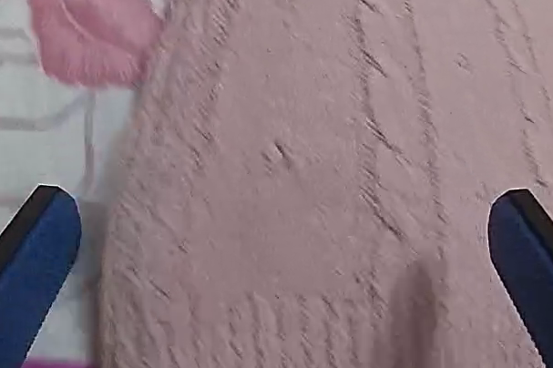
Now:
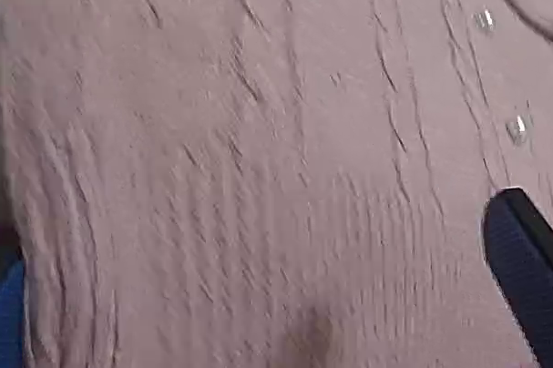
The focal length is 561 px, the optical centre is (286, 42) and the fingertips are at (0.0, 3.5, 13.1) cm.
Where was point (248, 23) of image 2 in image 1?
[381, 148]
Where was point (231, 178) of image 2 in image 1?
[369, 320]
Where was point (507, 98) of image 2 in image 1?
out of view
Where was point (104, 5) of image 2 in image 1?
[224, 157]
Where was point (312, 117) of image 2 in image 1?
[455, 237]
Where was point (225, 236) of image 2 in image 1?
out of view
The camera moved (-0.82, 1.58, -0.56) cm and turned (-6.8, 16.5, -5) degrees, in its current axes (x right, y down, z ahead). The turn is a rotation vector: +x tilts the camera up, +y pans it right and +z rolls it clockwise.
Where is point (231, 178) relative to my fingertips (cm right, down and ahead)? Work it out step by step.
Match in image 1: (369, 320)
Lens distortion: too large to triangulate
Estimated depth ≈ 12.0 cm
Right of the camera = (x - centre x) * depth / focal length = (231 - 286) * 12.0 / 561 = -1.2 cm
Down from the camera = (y - centre y) * depth / focal length = (178 - 42) * 12.0 / 561 = 2.9 cm
From the fingertips = (right, down, depth) - fingertips = (-1.2, 2.9, 12.0) - (0.0, 3.5, 13.1) = (-1.2, -0.6, -1.1) cm
Between the fingers? yes
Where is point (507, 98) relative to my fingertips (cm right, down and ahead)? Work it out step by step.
Match in image 1: out of view, so can't triangulate
Estimated depth ≈ 28.8 cm
Right of the camera ≈ 12.1 cm
Down from the camera ≈ 3.1 cm
From the fingertips = (right, down, depth) - fingertips = (12.1, 3.1, 28.8) - (0.0, 3.5, 13.1) = (12.1, -0.4, 15.7) cm
Between the fingers? no
